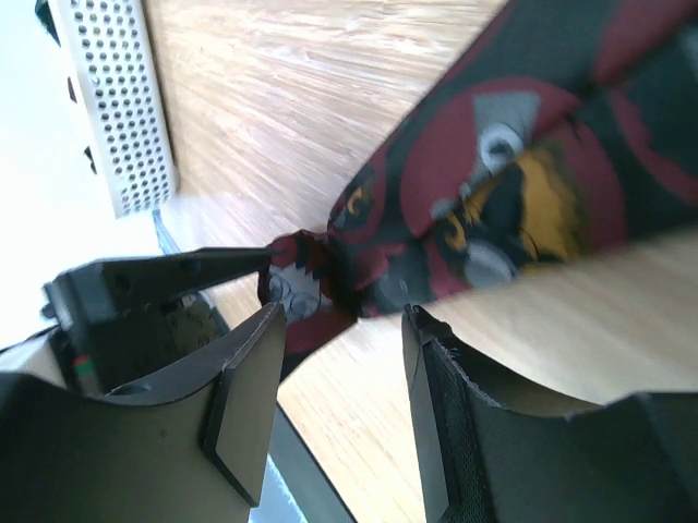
**In three-dimensional space, how far apart are point (81, 177) and point (343, 126) (centimetres)?**
Around 67.7 centimetres.

**What is the depth value of point (343, 126) (centimetres)?**
Around 20.3 centimetres.

**How far off is point (567, 158) from whoever took this picture (centimetres)?**
Around 10.8 centimetres.

**Which is nearer in depth, point (110, 386) or point (237, 58)?**
Point (110, 386).

**How far is point (56, 364) located from point (380, 179) (centimetres)?**
Around 13.2 centimetres.

**What distance separates point (380, 179) from the camera (centimetres)?**
Around 16.4 centimetres.

